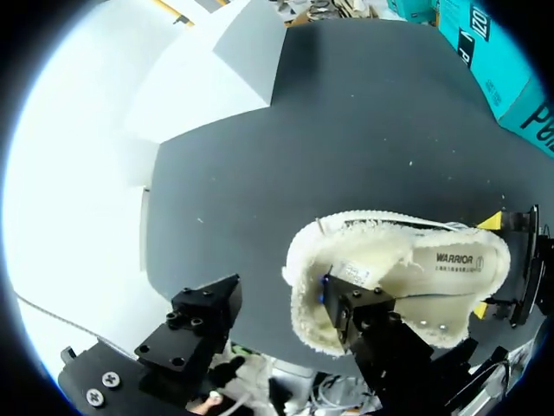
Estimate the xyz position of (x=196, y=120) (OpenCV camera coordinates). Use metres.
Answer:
(-0.179, -0.189, 0.301)

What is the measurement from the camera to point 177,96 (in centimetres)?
21.1

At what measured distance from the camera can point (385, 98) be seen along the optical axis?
0.605 feet

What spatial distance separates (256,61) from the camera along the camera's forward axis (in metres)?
0.20

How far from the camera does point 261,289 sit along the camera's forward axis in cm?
23.8

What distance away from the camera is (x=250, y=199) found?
0.26 meters

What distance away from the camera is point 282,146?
24.2 cm

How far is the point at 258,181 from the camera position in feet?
0.83

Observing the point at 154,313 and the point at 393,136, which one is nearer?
the point at 393,136

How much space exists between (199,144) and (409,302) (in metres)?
0.42

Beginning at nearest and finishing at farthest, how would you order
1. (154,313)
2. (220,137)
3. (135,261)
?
(220,137) → (135,261) → (154,313)

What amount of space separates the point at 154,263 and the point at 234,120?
39.2 centimetres

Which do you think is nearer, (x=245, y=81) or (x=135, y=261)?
(x=245, y=81)

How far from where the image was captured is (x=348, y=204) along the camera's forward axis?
200mm

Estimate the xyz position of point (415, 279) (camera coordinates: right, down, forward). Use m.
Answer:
(0.129, 0.064, 0.138)

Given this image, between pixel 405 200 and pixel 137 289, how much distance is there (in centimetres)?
157.9

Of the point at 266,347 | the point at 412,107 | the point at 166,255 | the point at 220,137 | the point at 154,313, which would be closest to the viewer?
the point at 412,107

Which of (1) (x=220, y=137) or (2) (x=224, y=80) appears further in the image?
(1) (x=220, y=137)

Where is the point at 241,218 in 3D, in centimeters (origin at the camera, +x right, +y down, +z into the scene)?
(-6.2, 0.6, 25.9)

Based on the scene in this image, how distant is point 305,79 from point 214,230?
11.44 inches

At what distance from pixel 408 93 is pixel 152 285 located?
0.69m

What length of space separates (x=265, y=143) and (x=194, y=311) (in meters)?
0.24

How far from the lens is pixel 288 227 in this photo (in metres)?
0.23
